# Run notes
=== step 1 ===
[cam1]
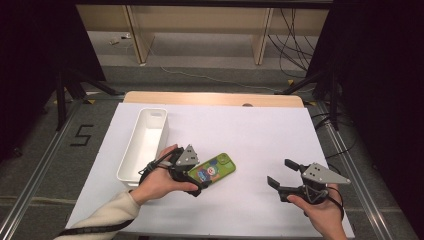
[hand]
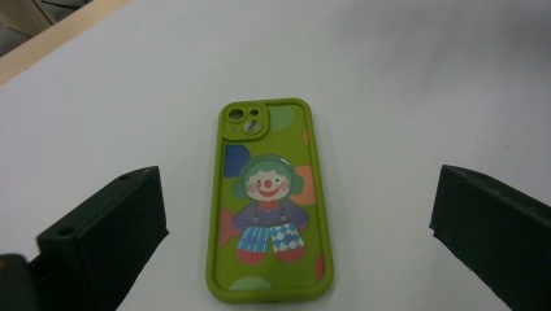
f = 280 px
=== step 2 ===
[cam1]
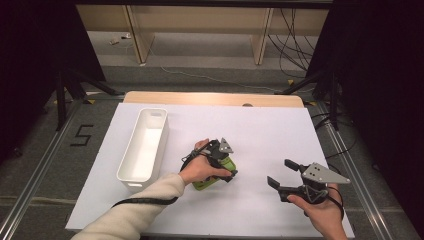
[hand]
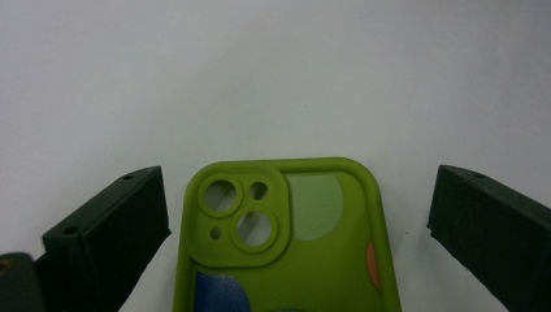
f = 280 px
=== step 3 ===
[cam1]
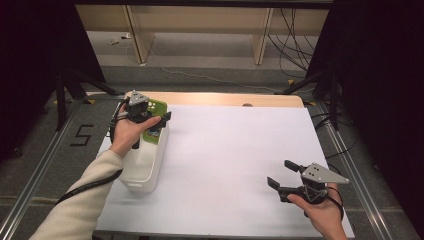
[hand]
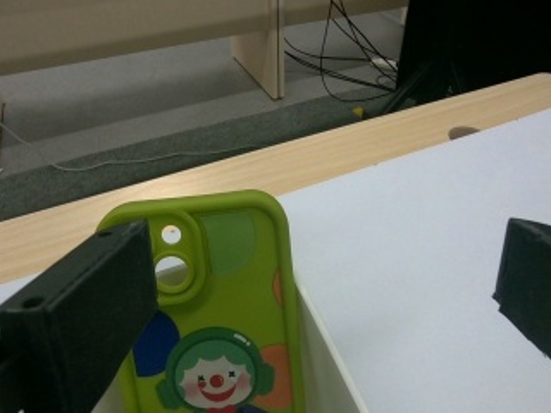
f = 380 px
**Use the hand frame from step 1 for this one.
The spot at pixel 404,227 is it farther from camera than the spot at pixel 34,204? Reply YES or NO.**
NO

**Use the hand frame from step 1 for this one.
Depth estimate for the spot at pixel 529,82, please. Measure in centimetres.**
24

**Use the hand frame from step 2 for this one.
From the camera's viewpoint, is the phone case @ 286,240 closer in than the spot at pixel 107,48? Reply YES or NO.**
YES

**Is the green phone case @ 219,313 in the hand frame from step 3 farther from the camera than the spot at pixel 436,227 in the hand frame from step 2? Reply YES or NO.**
YES

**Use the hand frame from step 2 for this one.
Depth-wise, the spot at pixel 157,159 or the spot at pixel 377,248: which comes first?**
spot at pixel 377,248

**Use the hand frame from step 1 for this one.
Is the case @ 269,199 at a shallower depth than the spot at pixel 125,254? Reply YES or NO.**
NO

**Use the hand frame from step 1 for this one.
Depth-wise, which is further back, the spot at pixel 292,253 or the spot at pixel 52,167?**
spot at pixel 52,167

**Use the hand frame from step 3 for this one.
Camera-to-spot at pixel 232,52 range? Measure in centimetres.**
207

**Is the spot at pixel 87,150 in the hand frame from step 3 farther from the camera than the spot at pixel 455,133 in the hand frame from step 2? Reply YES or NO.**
YES

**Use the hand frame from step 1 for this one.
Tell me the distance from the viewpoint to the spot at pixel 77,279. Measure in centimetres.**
5

